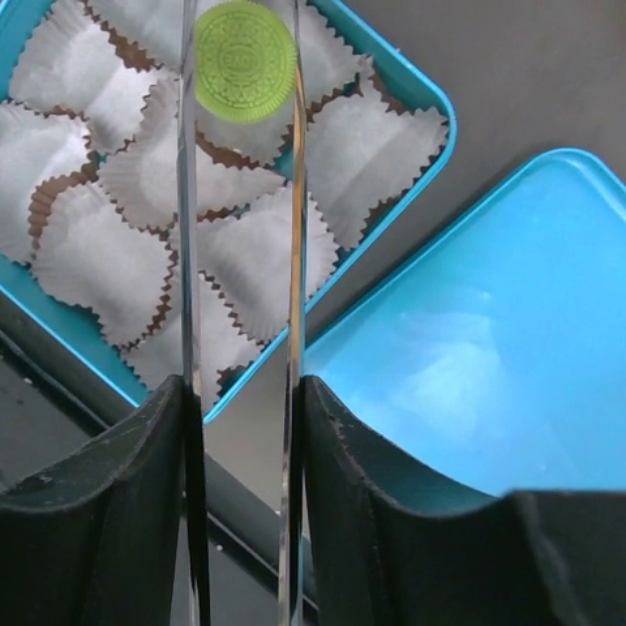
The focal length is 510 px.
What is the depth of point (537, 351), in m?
0.256
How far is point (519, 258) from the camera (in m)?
0.250
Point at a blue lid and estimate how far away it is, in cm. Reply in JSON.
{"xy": [513, 357], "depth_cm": 25.8}
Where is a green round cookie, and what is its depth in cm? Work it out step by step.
Position in the image: (247, 55)
Opposite edges: (197, 61), (295, 61)
Apparent size = 295 - 197 = 98 px
Real size ≈ 2.6 cm
Distance = focal length × real size / apparent size = 510 × 2.6 / 98 = 13.5 cm
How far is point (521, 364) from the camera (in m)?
0.258
